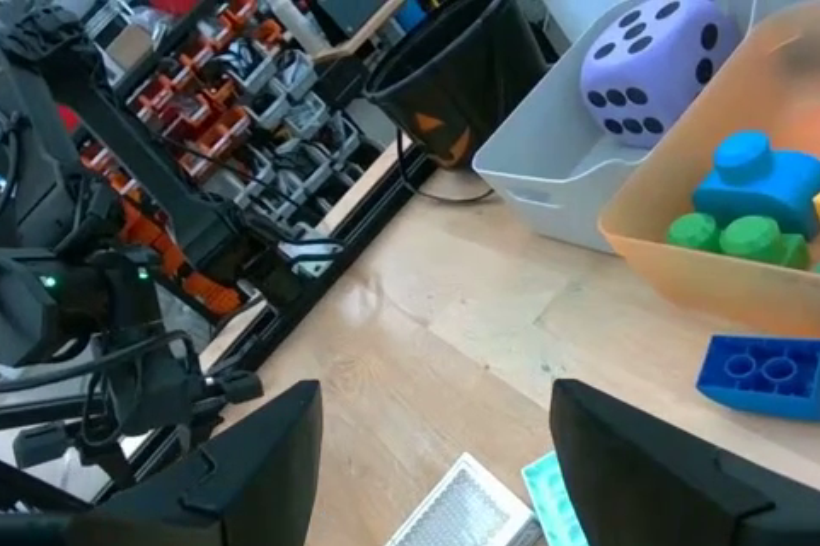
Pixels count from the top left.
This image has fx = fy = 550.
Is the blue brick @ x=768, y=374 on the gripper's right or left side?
right
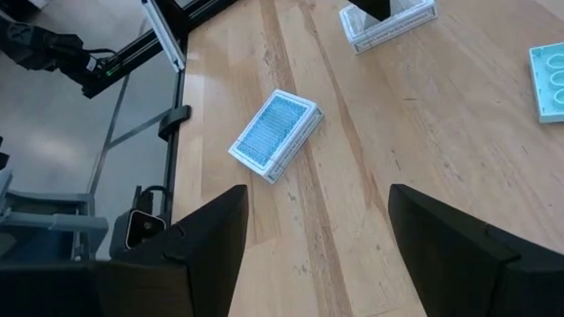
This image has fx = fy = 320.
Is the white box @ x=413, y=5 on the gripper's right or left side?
right
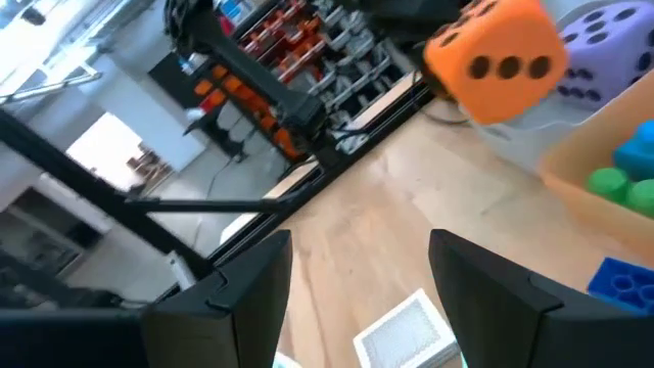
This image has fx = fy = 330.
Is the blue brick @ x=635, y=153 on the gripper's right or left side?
right
